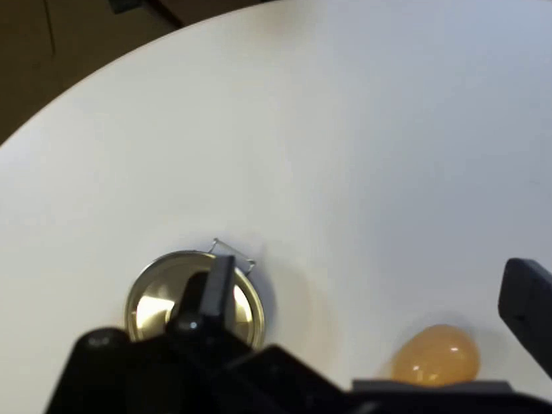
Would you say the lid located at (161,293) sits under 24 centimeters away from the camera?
no

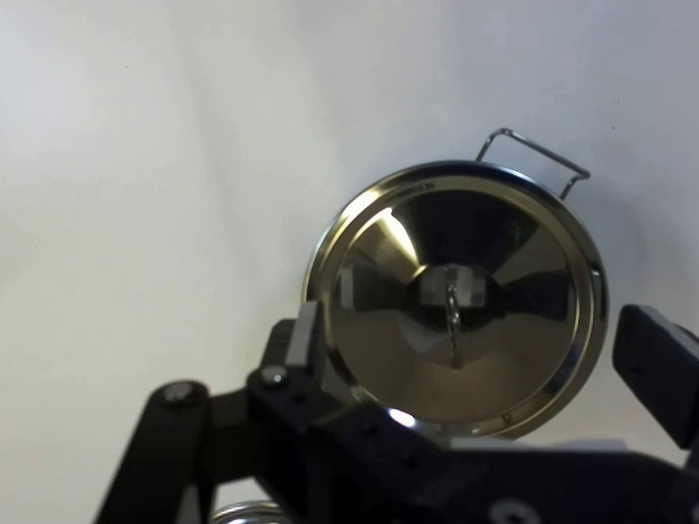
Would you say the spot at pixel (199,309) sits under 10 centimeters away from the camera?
no

